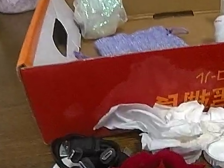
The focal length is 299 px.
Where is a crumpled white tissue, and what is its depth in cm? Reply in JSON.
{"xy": [172, 126], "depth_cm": 18.5}
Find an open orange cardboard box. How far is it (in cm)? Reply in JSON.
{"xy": [188, 78], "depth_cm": 20.6}
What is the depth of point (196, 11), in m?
0.423
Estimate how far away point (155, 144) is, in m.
0.181
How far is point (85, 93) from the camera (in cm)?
19.8
